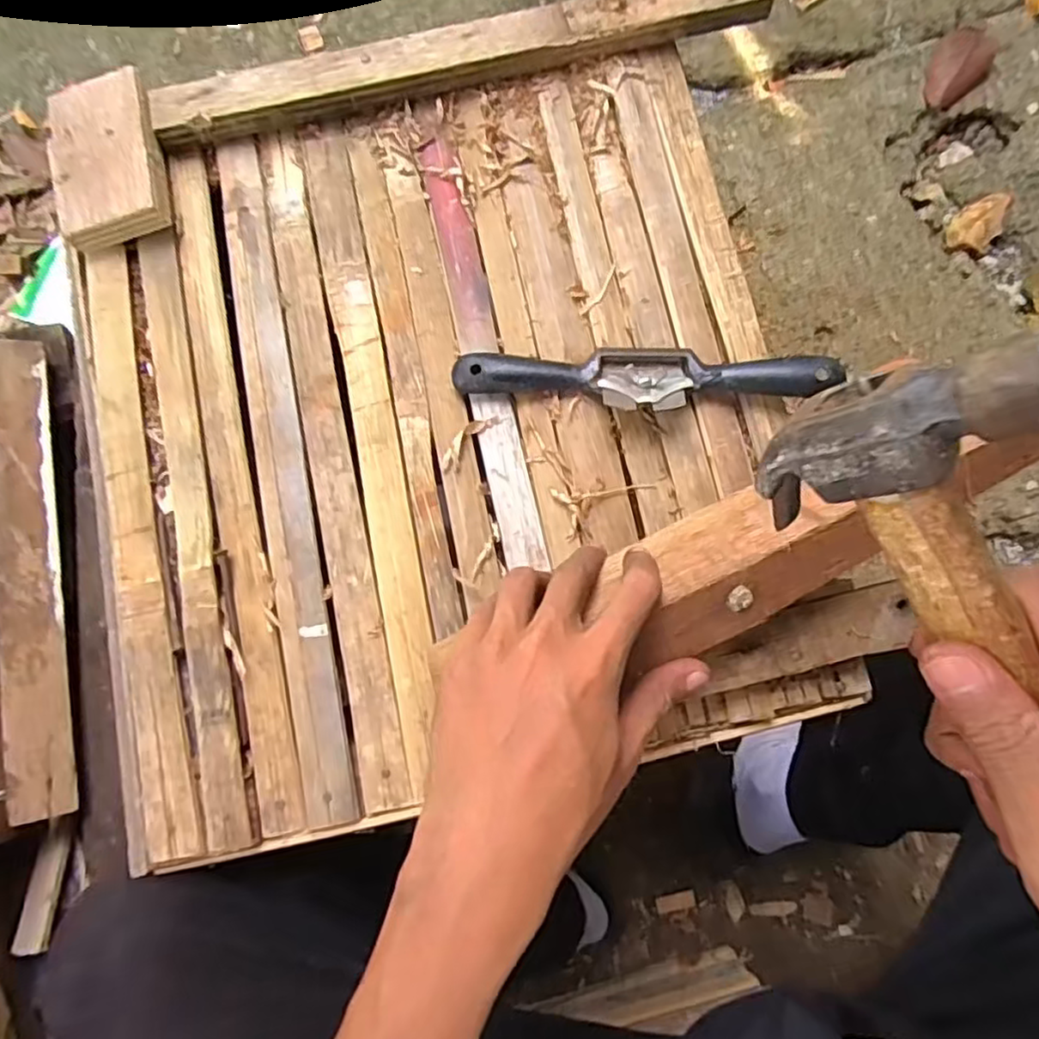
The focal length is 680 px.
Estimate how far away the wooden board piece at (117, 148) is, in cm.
38.3
